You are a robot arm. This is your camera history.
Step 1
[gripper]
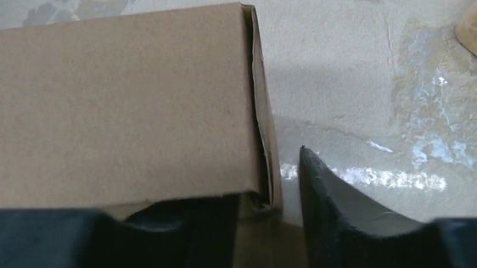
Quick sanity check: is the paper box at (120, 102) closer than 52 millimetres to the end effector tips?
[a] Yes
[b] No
b
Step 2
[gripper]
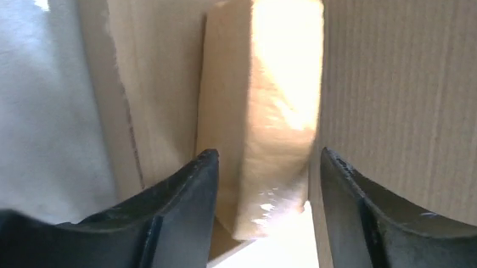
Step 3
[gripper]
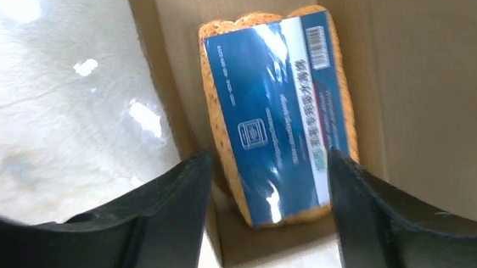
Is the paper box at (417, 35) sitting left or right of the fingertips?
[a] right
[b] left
a
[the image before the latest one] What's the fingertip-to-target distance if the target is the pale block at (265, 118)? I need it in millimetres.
20 millimetres.
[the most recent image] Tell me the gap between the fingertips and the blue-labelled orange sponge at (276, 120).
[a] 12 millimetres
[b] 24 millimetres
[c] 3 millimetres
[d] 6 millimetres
b
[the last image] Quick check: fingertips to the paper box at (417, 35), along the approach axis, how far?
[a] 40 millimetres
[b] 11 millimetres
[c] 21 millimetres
c
